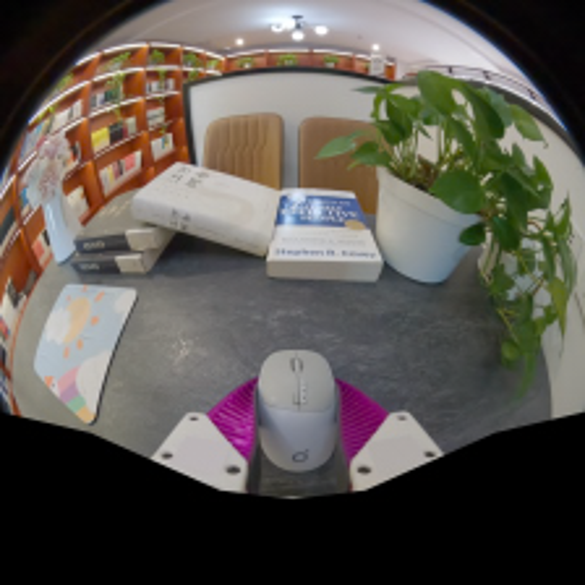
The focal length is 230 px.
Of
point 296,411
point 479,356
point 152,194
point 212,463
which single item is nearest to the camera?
point 212,463

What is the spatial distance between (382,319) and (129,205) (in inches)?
18.09

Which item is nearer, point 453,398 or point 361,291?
point 453,398

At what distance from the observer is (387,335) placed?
0.23m

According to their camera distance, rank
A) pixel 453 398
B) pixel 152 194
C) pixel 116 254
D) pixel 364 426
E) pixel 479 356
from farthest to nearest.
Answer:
pixel 116 254 > pixel 152 194 > pixel 479 356 > pixel 453 398 > pixel 364 426

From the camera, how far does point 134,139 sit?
4.852 feet

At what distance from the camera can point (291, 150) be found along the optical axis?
107.2 cm

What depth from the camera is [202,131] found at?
983mm

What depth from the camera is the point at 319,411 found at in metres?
0.11

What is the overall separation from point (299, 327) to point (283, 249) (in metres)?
0.10

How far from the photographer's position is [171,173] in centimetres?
29.7

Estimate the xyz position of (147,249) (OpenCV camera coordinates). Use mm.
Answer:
(-214, -62, 282)

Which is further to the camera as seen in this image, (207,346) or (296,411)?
(207,346)

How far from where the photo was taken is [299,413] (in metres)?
0.11

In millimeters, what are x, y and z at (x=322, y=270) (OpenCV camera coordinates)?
(35, -26, 274)

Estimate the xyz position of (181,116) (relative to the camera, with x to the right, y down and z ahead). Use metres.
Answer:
(-1.431, -2.250, 1.964)

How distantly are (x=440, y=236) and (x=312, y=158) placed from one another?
0.70 metres

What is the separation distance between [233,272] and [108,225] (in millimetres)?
254

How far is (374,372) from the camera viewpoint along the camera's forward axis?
202mm

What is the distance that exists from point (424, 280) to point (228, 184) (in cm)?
33.4

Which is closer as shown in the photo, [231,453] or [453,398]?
[231,453]

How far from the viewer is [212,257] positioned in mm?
313

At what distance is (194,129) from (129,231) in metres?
1.15
